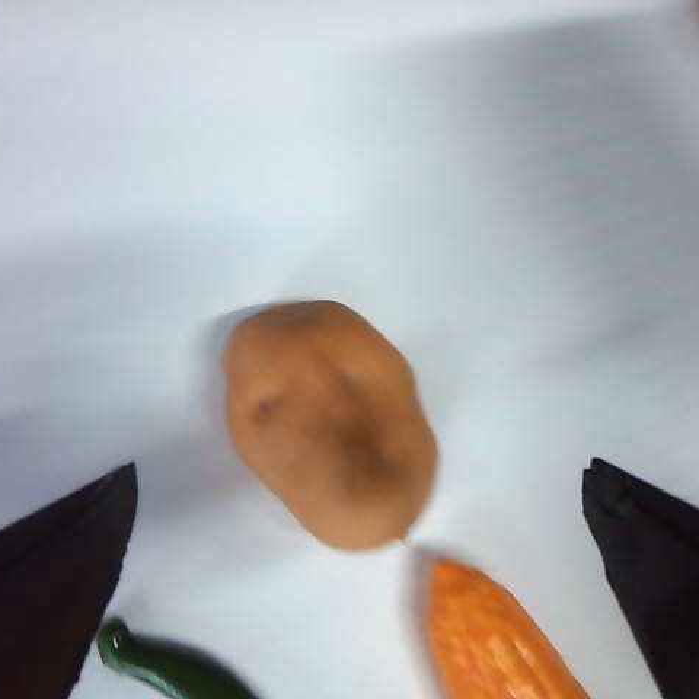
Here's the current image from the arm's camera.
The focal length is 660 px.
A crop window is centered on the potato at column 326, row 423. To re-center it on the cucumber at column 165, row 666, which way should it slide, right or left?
left
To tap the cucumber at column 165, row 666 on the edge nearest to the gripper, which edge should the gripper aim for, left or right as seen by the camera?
right
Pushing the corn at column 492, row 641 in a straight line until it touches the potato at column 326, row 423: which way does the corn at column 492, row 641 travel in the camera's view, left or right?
left
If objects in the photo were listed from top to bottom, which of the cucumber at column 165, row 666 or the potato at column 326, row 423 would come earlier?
the potato
